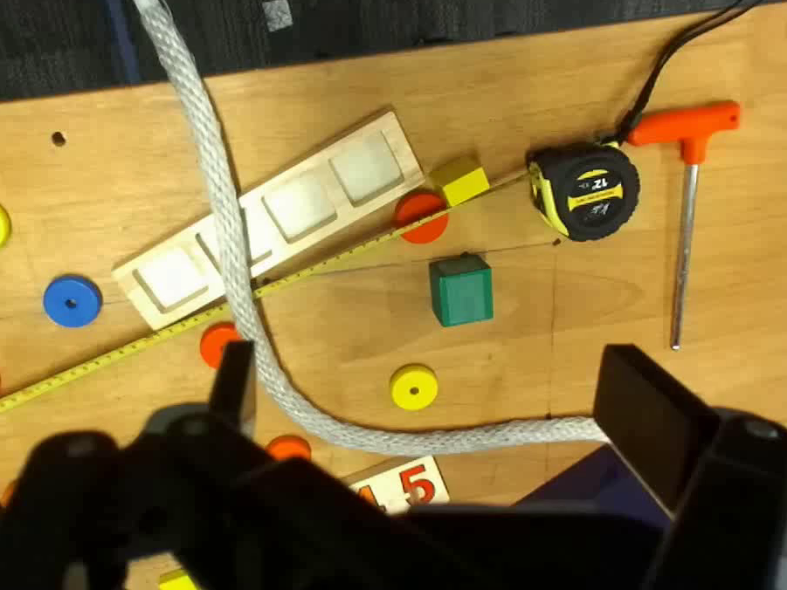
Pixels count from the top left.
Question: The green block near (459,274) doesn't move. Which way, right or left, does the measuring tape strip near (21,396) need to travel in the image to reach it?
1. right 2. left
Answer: 1.

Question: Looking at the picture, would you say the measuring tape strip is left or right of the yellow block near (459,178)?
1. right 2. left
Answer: 2.

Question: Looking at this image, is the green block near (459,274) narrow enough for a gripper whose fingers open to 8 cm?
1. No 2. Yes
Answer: 2.

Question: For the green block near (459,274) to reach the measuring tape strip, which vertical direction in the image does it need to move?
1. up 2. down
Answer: 2.

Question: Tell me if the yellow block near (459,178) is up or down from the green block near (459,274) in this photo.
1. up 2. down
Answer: 1.

